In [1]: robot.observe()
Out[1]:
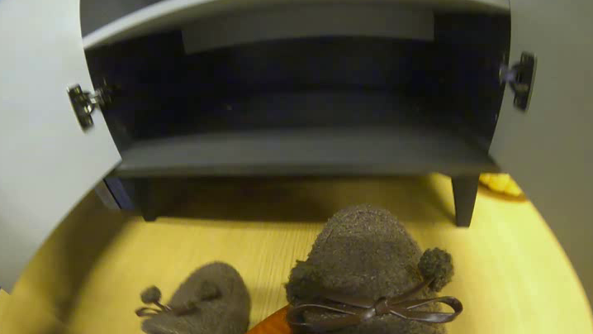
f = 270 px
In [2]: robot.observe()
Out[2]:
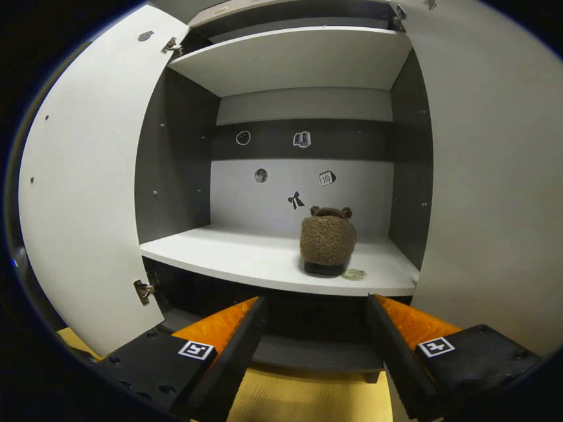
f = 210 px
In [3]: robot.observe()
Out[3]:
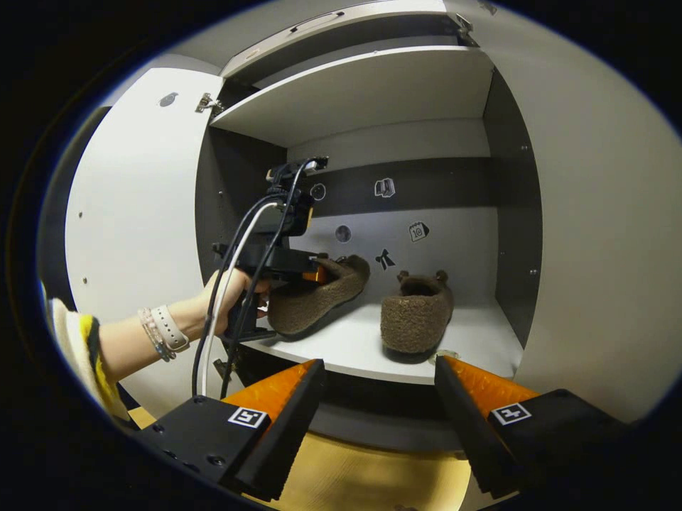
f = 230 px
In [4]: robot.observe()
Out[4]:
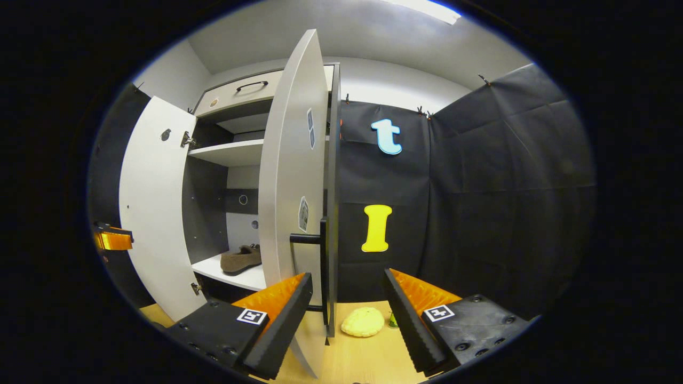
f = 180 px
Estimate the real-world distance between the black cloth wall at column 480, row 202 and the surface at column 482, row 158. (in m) Roughly 0.232 meters
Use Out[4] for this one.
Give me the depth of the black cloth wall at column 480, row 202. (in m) Roughly 0.566 meters
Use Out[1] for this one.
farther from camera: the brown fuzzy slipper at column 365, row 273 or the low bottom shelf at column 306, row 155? The low bottom shelf
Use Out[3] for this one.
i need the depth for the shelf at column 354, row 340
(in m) Roughly 0.300 meters
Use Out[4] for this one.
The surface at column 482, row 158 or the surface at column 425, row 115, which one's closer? The surface at column 482, row 158
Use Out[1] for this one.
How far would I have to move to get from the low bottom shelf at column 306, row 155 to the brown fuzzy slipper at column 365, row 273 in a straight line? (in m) Roughly 0.164 meters
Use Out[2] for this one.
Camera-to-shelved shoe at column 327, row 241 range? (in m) Roughly 0.244 meters
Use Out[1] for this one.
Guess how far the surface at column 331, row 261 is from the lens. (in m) Roughly 0.134 meters
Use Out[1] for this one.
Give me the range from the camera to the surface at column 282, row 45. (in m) Roughly 0.457 meters
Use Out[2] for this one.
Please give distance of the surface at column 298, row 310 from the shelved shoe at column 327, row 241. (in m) Roughly 0.292 meters
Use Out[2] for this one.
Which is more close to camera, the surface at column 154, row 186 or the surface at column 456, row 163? The surface at column 456, row 163
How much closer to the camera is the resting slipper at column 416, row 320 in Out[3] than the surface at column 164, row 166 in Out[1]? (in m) 0.061 meters
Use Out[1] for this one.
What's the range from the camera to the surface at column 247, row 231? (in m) Roughly 0.341 meters
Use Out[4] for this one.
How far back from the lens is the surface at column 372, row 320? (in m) Roughly 0.501 meters
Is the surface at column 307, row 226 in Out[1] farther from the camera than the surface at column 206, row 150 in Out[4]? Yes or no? No
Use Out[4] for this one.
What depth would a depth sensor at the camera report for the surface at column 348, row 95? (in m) Roughly 0.986 meters
